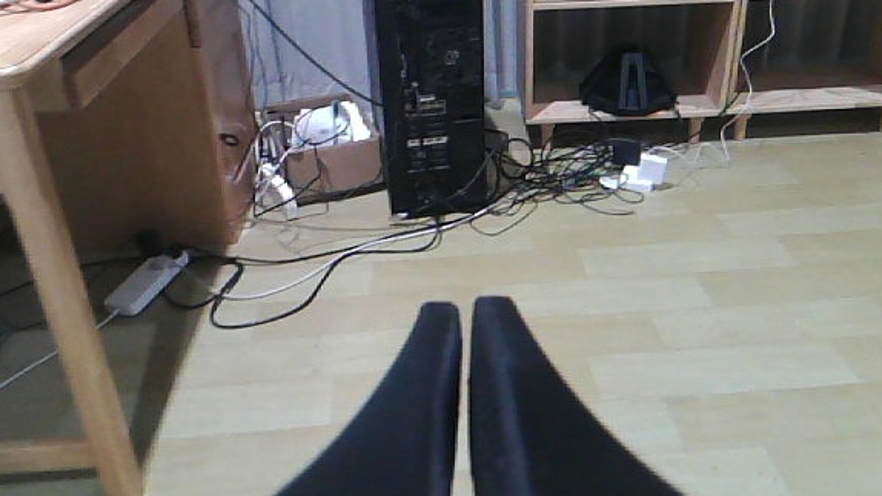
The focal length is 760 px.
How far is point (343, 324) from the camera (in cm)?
157.1
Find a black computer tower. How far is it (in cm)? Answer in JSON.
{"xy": [424, 14], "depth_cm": 170.7}
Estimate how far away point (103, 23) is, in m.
1.180
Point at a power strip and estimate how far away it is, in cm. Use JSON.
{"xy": [140, 287], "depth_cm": 166.2}
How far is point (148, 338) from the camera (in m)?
1.549
